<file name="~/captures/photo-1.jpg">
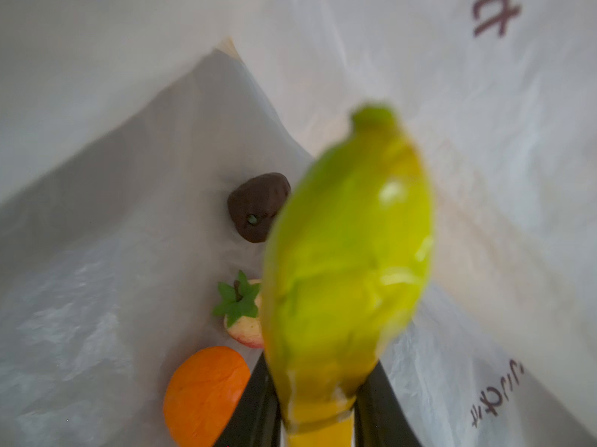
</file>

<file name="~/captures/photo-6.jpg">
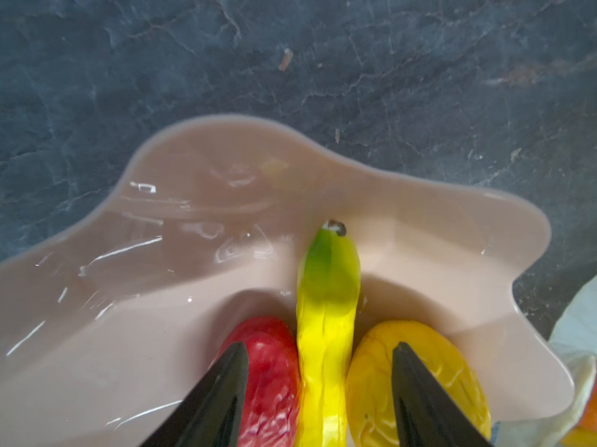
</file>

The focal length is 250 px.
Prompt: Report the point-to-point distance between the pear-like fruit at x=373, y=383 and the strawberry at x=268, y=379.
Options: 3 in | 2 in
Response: 2 in

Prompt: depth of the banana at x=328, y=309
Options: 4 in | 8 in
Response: 4 in

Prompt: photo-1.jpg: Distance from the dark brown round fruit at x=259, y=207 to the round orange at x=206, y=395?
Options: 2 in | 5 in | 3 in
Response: 5 in

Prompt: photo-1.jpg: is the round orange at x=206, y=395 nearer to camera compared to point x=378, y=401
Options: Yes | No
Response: No

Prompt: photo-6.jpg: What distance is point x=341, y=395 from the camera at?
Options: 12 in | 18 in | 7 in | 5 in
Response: 5 in

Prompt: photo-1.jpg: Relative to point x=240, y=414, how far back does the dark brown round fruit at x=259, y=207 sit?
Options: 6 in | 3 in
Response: 6 in

